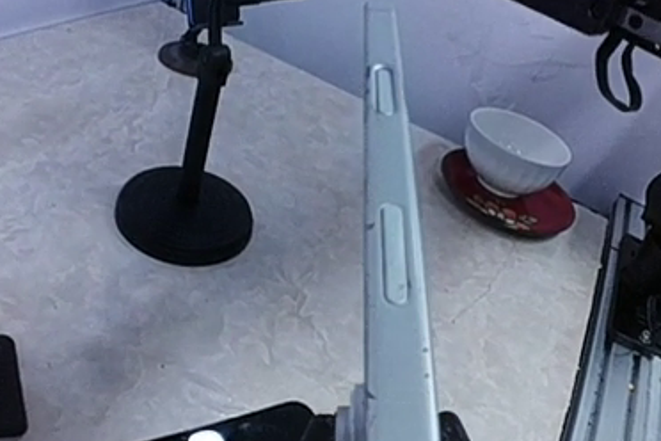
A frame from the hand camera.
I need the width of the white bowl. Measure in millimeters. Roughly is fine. 107
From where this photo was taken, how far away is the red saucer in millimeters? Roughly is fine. 661
